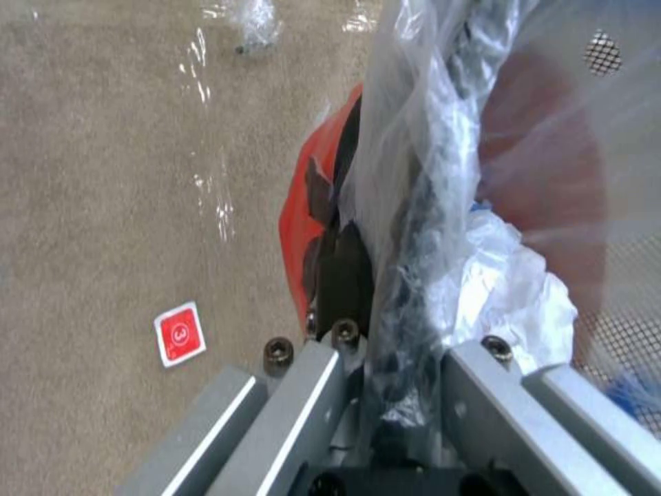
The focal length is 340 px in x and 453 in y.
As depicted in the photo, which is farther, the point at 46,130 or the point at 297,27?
the point at 297,27

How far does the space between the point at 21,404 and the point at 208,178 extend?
0.27 metres

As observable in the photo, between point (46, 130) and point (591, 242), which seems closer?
point (591, 242)

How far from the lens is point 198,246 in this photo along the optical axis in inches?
17.20

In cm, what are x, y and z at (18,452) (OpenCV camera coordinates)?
(-32.3, 15.9, 34.9)

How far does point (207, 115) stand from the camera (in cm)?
45.9

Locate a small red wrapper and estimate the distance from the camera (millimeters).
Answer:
(180, 334), 417 millimeters

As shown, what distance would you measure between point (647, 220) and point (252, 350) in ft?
1.32

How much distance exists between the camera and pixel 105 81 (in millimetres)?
418

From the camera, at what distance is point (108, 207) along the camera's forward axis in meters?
0.40

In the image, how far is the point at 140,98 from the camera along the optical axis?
0.43m

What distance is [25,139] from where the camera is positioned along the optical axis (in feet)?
1.25

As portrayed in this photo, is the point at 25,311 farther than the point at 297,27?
No

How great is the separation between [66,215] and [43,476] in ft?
0.70

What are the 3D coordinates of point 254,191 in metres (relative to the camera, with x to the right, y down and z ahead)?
(-0.105, -0.060, 0.473)

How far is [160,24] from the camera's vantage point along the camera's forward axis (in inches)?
17.71

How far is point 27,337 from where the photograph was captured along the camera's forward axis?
0.36m

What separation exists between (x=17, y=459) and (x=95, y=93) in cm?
31.7
